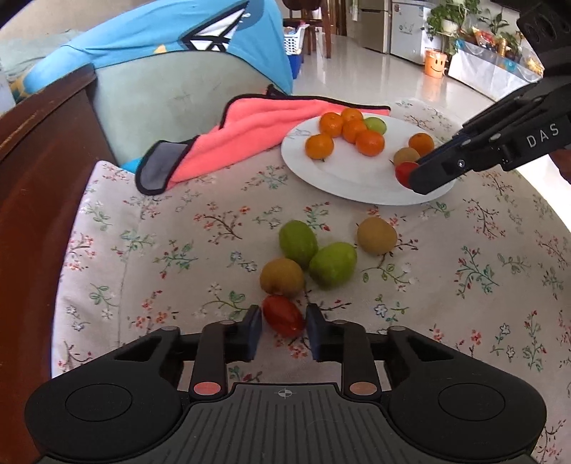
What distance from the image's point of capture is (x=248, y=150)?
1.001 feet

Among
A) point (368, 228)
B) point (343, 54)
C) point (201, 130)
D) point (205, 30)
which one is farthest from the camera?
point (343, 54)

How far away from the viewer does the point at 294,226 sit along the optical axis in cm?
19.4

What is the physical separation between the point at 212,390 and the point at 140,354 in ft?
0.11

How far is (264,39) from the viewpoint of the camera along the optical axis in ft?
0.99

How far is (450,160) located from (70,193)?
34.2 centimetres

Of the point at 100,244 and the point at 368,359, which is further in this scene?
the point at 100,244

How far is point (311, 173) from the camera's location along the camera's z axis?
255 mm

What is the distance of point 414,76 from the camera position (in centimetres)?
169.0

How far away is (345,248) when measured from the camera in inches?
6.97

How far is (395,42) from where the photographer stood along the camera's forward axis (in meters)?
2.07

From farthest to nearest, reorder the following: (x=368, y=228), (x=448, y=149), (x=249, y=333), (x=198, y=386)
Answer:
(x=368, y=228) → (x=448, y=149) → (x=249, y=333) → (x=198, y=386)

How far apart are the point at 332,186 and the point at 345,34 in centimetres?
447.8

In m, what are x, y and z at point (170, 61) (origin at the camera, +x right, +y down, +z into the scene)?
(-0.166, -0.265, 0.287)

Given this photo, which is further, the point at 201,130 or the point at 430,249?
the point at 201,130

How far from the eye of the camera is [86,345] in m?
0.14

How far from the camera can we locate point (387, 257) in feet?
0.65

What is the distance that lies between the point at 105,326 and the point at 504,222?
1.264ft

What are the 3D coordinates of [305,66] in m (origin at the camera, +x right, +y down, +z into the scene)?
(0.160, -1.496, 1.837)

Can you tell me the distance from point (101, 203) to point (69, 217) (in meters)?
0.04

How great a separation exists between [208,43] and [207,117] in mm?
123

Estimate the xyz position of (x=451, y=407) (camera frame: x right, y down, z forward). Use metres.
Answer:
(0.041, 0.039, 0.047)

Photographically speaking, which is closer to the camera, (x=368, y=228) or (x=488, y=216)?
(x=368, y=228)
